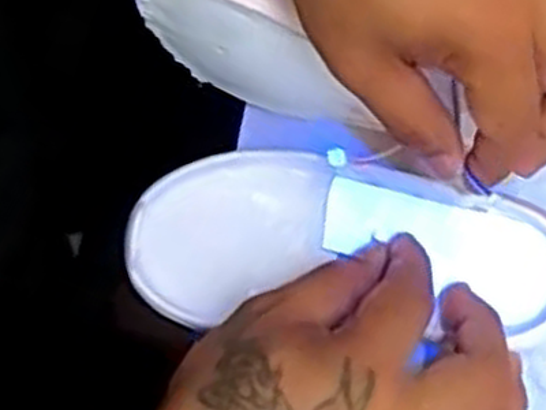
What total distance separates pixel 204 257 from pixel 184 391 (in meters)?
0.075

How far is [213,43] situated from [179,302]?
0.109m

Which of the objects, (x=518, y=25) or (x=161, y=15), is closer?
(x=518, y=25)

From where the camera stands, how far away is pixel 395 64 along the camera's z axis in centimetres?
36.0

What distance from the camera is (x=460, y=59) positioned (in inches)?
13.32

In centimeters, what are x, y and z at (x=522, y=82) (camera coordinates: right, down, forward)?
(8.5, -4.2, 34.3)

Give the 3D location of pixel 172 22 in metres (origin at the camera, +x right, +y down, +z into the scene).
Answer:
(-0.042, -0.077, 0.433)

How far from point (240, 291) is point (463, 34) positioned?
0.157 metres

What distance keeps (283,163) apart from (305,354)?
0.363ft

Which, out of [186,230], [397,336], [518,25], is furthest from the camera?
[186,230]

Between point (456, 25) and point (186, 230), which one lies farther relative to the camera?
point (186, 230)

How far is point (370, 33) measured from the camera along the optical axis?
13.61 inches

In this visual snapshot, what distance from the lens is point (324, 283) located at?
0.406 meters

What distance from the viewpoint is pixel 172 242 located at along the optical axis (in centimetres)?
42.8

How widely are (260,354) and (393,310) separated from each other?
5.5 centimetres

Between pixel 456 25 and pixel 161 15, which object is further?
pixel 161 15

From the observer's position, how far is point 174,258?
1.403 feet

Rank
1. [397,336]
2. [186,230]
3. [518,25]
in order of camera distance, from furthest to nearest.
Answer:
1. [186,230]
2. [397,336]
3. [518,25]

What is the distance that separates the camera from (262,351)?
36.7cm

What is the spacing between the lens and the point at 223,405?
1.199 feet

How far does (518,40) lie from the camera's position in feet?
1.094

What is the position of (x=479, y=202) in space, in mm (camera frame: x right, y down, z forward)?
(90, -1, 438)

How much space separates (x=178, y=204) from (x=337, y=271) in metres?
0.073
